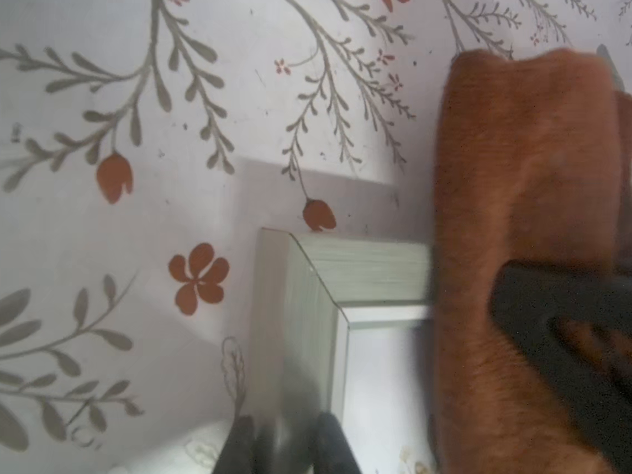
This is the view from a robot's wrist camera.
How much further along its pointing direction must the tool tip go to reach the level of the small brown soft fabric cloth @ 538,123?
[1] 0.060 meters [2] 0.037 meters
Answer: 2
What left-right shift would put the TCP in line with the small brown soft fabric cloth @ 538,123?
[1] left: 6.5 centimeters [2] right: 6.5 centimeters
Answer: 2
